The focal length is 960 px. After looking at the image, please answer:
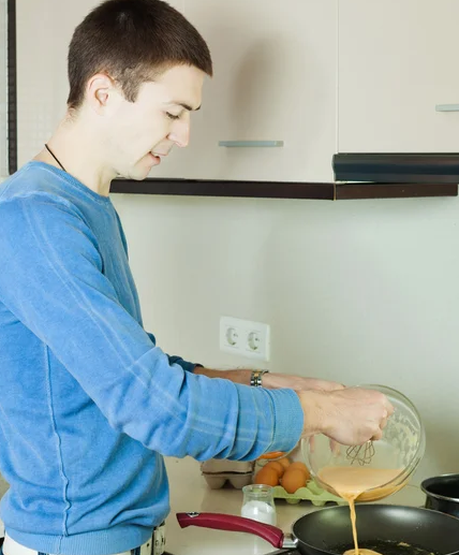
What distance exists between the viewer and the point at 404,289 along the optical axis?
199 centimetres

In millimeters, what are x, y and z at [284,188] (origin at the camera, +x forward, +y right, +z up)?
(1758, 101, 163)

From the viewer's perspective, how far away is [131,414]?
1229mm

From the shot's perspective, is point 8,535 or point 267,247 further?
point 267,247

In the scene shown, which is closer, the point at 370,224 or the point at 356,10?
the point at 356,10

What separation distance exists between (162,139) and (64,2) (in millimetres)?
956

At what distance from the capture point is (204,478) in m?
2.01

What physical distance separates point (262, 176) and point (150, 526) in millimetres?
687

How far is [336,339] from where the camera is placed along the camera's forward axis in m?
2.13

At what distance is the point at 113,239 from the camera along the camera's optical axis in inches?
58.1

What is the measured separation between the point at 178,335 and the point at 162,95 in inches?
45.6

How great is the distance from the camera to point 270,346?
2.27 m

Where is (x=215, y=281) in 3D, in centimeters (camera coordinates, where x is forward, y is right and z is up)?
(239, -4, -1)

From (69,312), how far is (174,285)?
128cm

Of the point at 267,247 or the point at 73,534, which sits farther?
the point at 267,247

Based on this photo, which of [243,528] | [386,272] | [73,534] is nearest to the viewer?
[73,534]

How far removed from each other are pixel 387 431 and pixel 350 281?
0.53 meters

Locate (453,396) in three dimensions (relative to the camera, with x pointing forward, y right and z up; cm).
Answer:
(193, 45, -24)

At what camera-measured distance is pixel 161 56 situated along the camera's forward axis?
4.63 feet

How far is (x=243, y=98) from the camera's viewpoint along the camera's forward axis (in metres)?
1.82

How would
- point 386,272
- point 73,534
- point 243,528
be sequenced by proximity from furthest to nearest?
point 386,272, point 243,528, point 73,534

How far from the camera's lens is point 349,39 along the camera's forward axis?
1.62 meters

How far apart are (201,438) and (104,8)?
2.23ft
